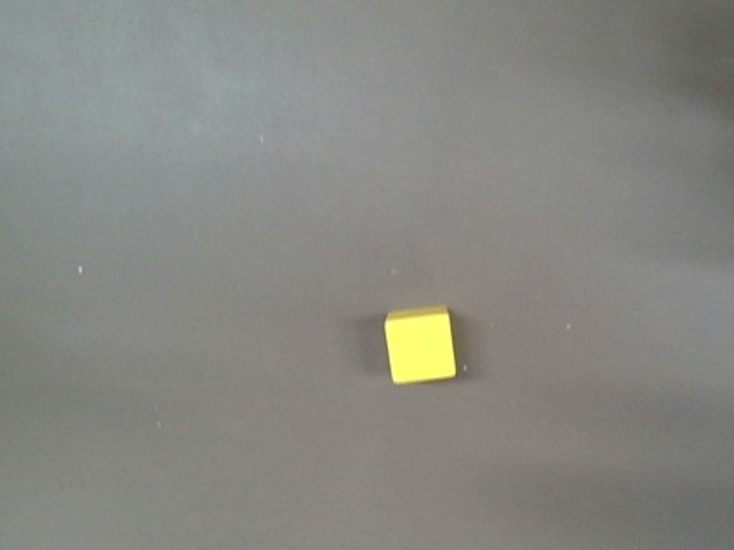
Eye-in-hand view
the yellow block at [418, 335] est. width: 0.048 metres
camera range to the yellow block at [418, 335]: 0.512 metres
